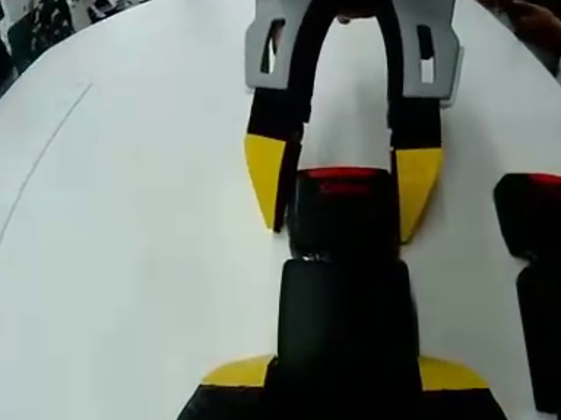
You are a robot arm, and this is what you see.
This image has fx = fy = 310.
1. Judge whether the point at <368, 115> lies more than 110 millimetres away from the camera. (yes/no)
Yes
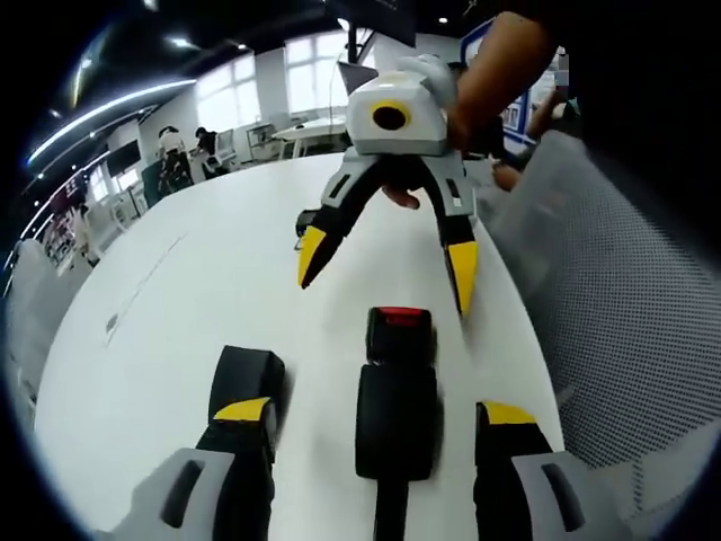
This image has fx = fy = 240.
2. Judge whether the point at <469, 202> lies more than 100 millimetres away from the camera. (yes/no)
Yes
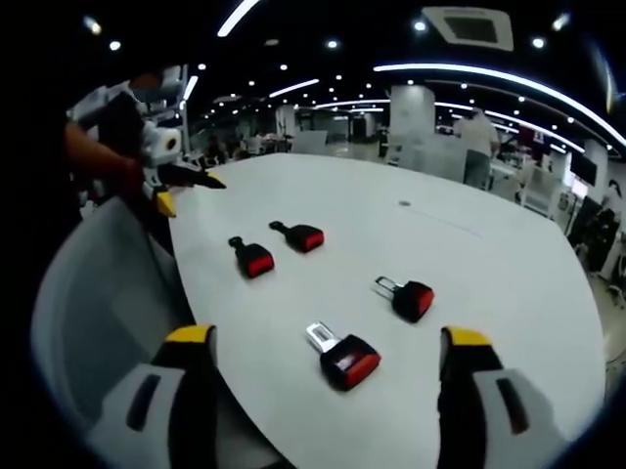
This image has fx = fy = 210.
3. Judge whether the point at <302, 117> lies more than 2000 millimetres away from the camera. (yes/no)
Yes
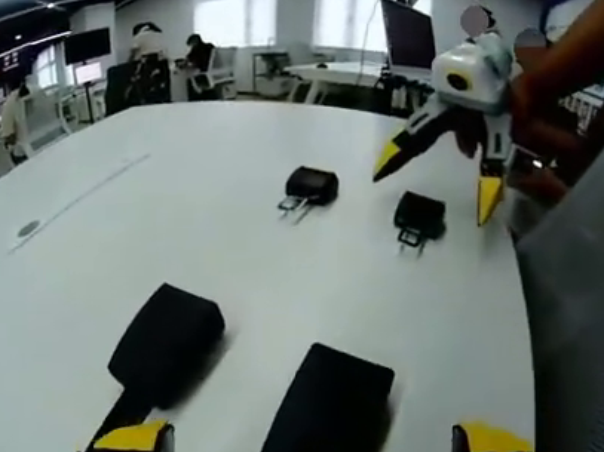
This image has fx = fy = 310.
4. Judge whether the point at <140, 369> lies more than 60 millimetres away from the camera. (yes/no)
Yes
